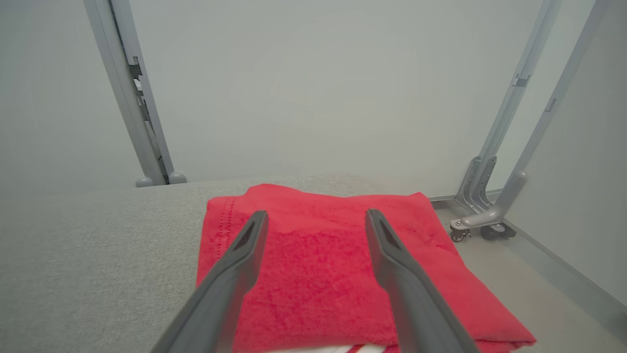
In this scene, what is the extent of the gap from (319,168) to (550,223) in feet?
2.004

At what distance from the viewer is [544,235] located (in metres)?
0.602

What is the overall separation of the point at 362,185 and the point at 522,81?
718mm

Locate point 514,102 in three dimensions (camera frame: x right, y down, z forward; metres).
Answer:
(0.630, -0.294, 0.735)

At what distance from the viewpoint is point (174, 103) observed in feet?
1.744

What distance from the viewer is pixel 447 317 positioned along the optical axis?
0.060m

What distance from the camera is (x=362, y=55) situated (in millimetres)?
569

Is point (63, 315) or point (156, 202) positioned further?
point (156, 202)

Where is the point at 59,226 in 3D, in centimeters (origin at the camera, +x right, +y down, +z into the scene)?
(-28.0, 3.4, 25.4)

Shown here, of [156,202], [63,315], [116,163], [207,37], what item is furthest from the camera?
[116,163]

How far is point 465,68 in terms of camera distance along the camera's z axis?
643mm

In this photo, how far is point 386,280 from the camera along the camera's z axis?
81mm

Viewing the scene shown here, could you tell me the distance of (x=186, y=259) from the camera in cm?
22.3

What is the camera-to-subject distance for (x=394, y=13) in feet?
1.765

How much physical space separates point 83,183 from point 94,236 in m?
0.456

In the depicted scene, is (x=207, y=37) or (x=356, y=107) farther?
(x=356, y=107)

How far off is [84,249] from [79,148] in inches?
17.74
